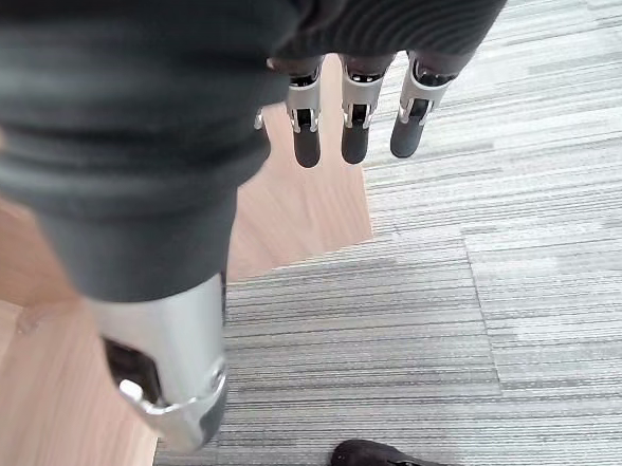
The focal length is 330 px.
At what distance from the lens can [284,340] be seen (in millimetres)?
554

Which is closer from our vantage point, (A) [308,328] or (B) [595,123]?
(A) [308,328]

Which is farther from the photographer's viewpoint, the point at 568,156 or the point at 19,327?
the point at 568,156

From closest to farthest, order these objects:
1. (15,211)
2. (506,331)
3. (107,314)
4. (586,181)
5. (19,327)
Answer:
(107,314) < (15,211) < (19,327) < (506,331) < (586,181)

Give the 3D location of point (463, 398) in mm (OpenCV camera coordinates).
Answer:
(217, 237, 481)

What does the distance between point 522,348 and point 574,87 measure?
0.56 m

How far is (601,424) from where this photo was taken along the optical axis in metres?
0.45

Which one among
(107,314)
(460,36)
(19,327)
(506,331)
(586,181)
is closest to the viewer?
(107,314)

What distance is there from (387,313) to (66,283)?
1.569 feet

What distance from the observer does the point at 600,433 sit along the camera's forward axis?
441mm

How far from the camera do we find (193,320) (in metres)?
0.07

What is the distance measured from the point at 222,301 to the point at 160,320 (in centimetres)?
1.5

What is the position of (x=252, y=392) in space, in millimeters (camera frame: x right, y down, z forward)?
(-95, 259, 525)

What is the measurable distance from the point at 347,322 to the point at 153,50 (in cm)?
54.3

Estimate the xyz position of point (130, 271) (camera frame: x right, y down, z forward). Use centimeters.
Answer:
(-3.1, 0.7, 5.6)

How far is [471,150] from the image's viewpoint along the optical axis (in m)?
0.69

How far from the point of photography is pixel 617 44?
754 millimetres

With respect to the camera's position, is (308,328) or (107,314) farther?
(308,328)

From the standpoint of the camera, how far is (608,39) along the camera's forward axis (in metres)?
0.77

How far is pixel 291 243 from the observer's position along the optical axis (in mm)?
516

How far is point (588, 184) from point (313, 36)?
713 mm

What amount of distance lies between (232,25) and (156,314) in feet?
0.16

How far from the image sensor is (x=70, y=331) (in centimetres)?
44.4
